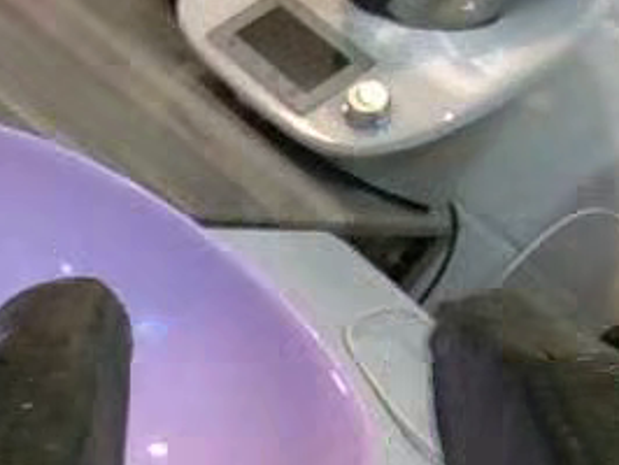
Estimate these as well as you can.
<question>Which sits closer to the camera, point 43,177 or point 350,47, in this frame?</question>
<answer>Should be point 43,177.</answer>
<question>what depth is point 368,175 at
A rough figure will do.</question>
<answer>Somewhere near 32 inches.</answer>
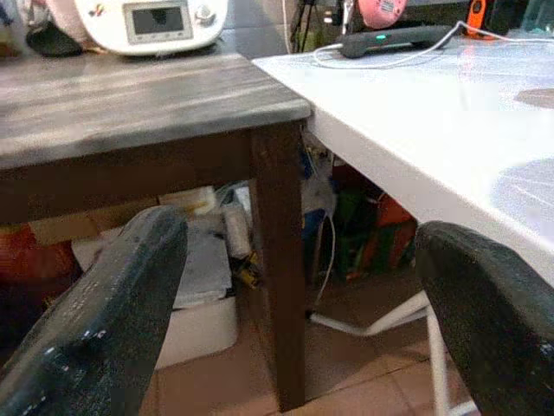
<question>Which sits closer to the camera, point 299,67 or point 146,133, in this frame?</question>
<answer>Should be point 146,133.</answer>
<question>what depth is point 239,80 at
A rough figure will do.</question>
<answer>Somewhere near 20 inches.</answer>
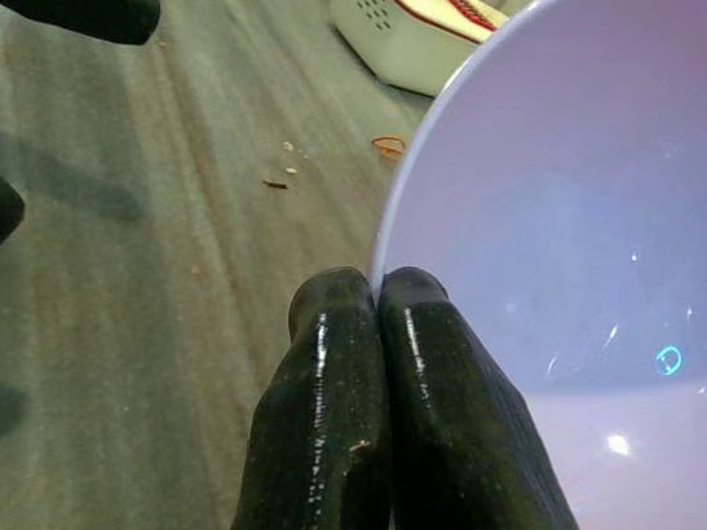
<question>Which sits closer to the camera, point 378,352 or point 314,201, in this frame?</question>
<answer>Should be point 378,352.</answer>
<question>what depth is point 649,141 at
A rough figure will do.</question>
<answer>Somewhere near 5 inches.</answer>
